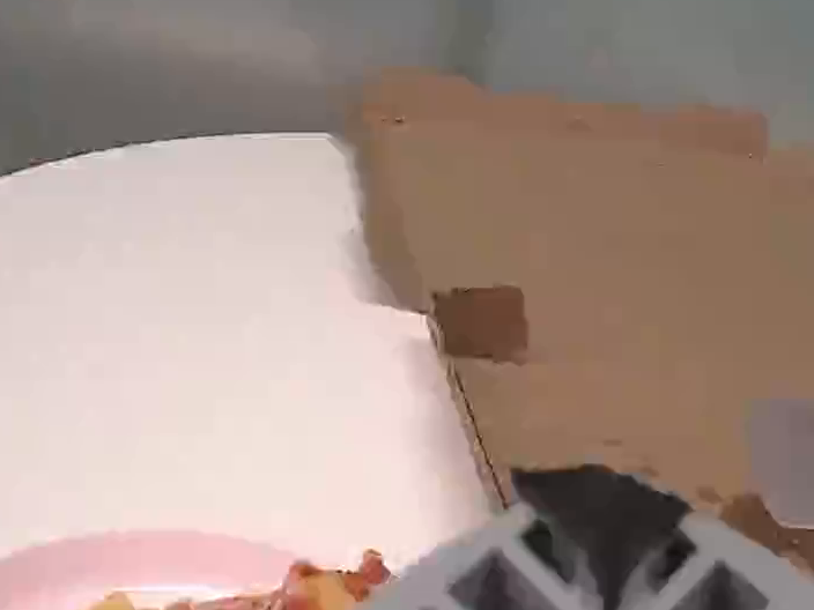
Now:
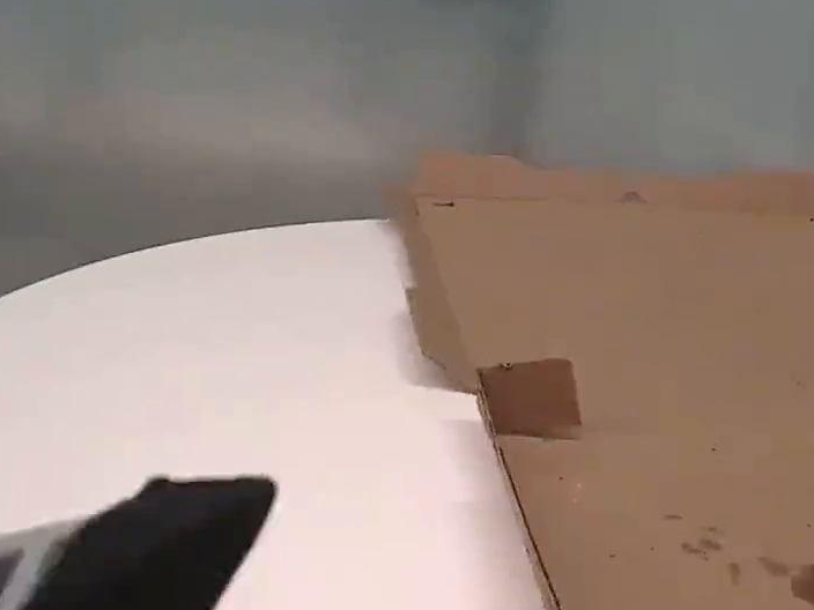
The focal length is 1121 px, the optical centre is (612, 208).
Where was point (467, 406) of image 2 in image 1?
[419, 325]
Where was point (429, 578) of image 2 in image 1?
[382, 489]
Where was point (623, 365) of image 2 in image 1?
[568, 292]
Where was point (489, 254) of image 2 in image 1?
[440, 175]
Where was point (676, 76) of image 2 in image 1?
[632, 9]
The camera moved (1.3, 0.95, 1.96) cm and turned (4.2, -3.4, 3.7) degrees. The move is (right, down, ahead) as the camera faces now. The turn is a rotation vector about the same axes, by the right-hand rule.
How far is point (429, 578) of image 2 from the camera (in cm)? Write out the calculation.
Match in image 1: (382, 489)
Lens distortion: small
Corrected for the turn = (382, 489) rotated by (-4.2, 3.4, -3.7) degrees = (468, 587)
Parallax in x = 468 - 429 = 39 px
Pixels from centre = 468 - 612 = -144 px
Depth = (focal length * move right - pixels from centre * move ahead) / parallax = (1121 * 1.3 - (-144) * 1.96) / 39 = (1457.3 - (-282.24)) / 39 = 1739.54 / 39 = 44.6 cm
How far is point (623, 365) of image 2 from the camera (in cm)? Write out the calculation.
Match in image 1: (568, 292)
Lens distortion: small
Corrected for the turn = (568, 292) rotated by (-4.2, 3.4, -3.7) degrees = (643, 376)
Parallax in x = 643 - 623 = 20 px
Pixels from centre = 643 - 612 = 31 px
Depth = (focal length * move right - pixels from centre * move ahead) / parallax = (1121 * 1.3 - 31 * 1.96) / 20 = (1457.3 - 60.76) / 20 = 1396.54 / 20 = 69.8 cm
